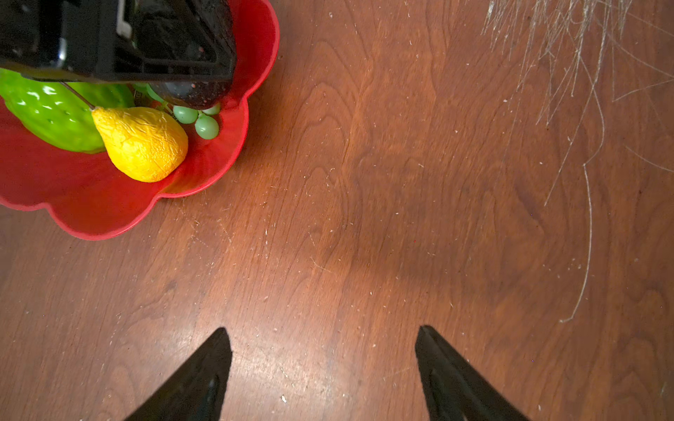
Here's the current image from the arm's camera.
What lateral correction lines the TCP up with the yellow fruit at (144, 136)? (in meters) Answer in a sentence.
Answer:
The horizontal offset in the image from the tool tip to the yellow fruit at (144, 136) is 0.13 meters left.
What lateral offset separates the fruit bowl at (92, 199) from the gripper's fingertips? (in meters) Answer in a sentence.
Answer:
Relative to the jaws, the side-to-side position of the fruit bowl at (92, 199) is 0.18 meters left.
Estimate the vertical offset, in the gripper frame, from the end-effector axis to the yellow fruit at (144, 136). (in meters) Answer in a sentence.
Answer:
For the arm to point straight at the yellow fruit at (144, 136), its up/down shift in the gripper's own frame is 0.05 meters up.
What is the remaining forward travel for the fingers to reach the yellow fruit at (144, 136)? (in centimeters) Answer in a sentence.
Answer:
To be level with the yellow fruit at (144, 136), the gripper must still advance 12 centimeters.
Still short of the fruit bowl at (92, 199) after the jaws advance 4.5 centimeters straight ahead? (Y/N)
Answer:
Y
